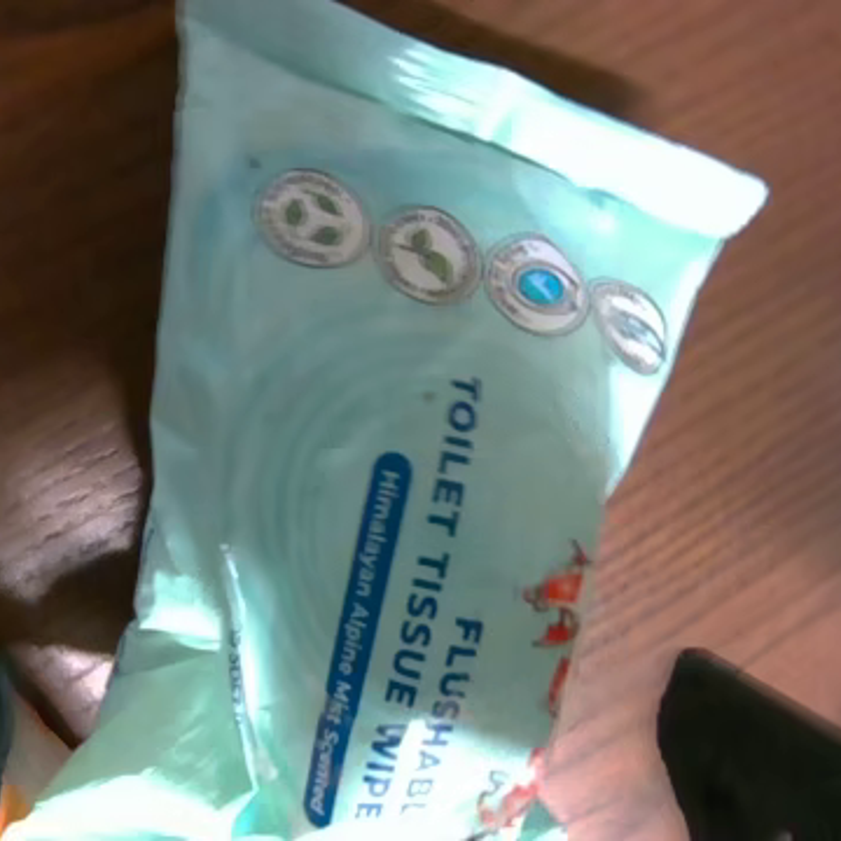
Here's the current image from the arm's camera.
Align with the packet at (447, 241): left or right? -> Right.
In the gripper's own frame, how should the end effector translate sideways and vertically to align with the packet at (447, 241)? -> 0.6 inches to the right, then 2.0 inches up.
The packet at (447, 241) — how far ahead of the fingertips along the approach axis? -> About 0.9 inches.
